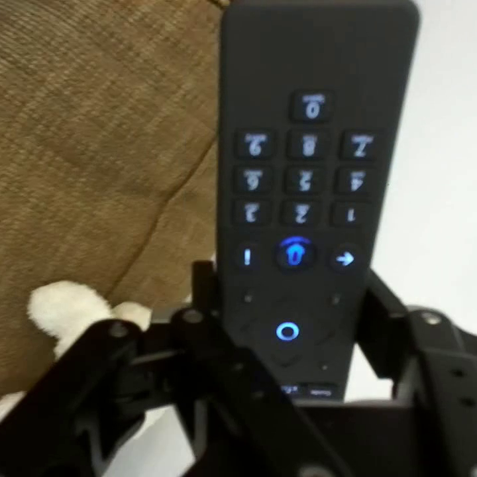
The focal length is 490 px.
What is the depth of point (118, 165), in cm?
34.4
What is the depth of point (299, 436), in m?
0.075
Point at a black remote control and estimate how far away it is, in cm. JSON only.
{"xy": [318, 59], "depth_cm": 11.7}
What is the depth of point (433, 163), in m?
0.414
